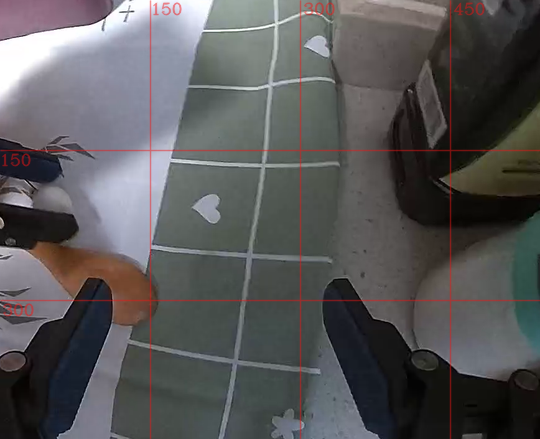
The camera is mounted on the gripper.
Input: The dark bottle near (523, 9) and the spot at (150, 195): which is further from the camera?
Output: The spot at (150, 195), I'd say.
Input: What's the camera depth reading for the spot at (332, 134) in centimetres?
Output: Around 18.6 cm.
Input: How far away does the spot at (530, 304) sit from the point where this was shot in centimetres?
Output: Its depth is about 8.9 cm.
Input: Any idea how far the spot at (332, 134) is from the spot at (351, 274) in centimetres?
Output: Straight line: 6.8 cm.
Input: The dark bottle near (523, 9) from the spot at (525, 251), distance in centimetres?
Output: Best guess: 6.8 cm.
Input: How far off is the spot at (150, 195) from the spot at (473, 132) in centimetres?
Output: 15.0 cm
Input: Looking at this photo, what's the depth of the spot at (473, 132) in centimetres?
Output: Roughly 12.0 cm from the viewpoint.
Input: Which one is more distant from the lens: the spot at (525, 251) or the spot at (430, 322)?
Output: I'd go with the spot at (430, 322).
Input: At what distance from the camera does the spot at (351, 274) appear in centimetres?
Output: The depth is 17.9 cm.
